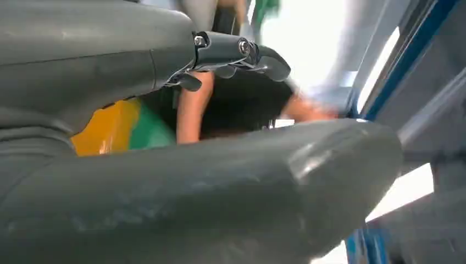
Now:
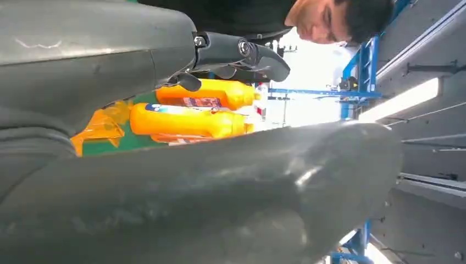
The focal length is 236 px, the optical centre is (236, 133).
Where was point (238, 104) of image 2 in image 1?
hidden
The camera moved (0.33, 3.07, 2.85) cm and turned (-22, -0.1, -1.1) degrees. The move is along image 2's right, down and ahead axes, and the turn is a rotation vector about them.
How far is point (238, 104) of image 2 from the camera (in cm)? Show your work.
Same point in image 1: hidden, so can't triangulate
Depth by eye ~ 66.1 cm
